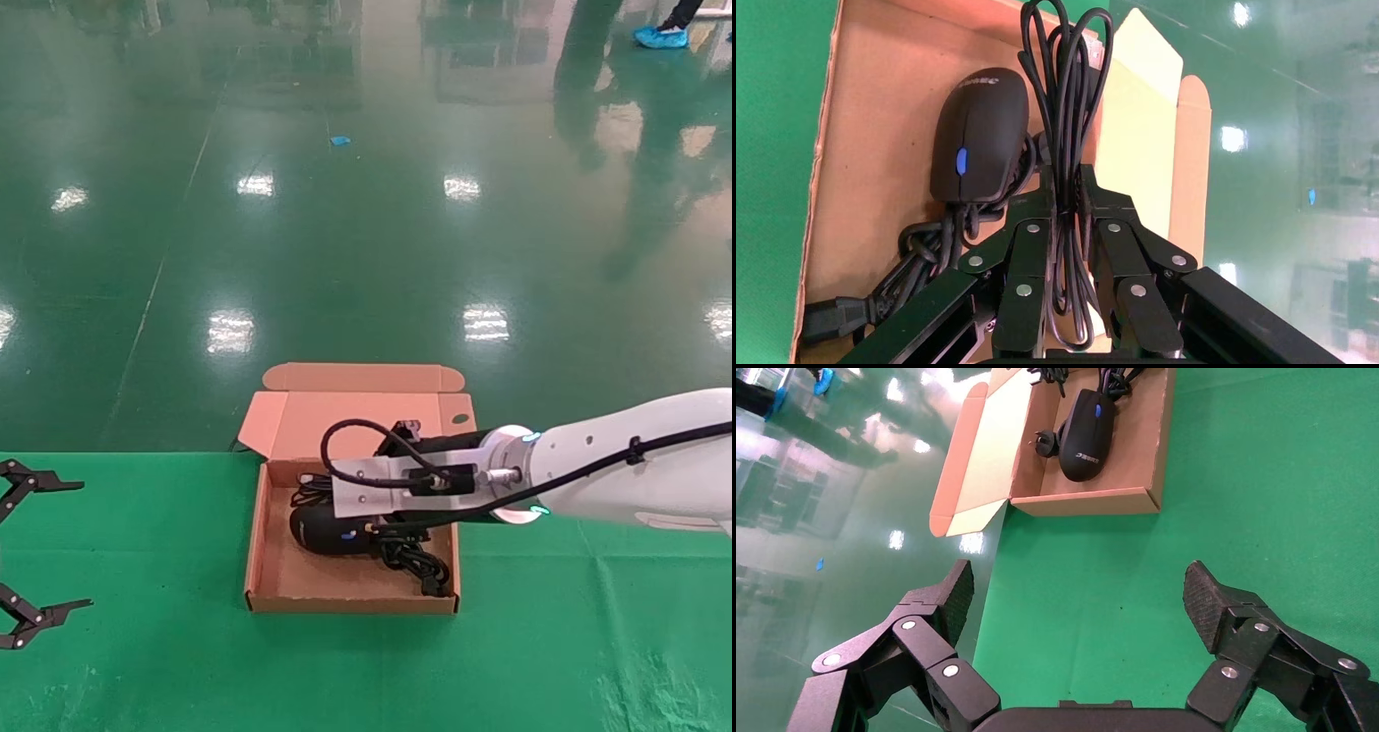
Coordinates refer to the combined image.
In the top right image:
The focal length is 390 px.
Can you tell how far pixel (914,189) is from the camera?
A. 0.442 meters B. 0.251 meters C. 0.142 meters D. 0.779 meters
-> B
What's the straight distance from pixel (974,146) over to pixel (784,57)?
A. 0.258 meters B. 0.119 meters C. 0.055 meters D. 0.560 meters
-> B
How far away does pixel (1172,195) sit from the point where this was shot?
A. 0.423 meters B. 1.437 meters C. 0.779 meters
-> A
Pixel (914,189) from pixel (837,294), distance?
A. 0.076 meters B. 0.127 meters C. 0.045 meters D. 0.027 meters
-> A
